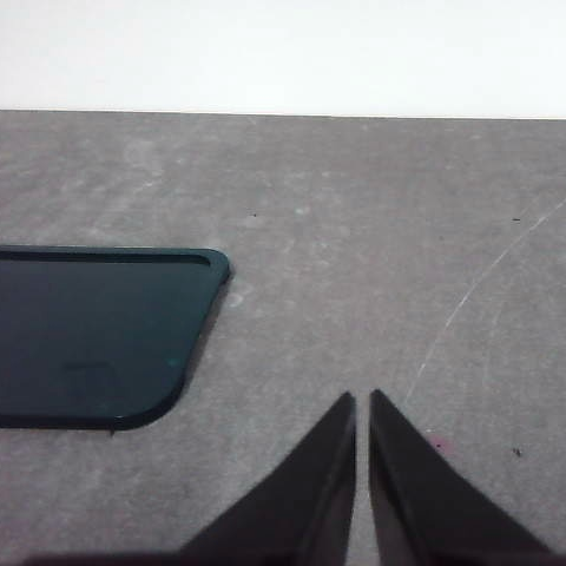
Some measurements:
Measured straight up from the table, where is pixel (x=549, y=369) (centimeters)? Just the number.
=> 0.0
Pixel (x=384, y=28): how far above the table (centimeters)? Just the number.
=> 10.5
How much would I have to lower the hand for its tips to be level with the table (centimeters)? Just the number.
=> 11.3
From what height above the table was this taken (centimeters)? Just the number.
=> 20.6
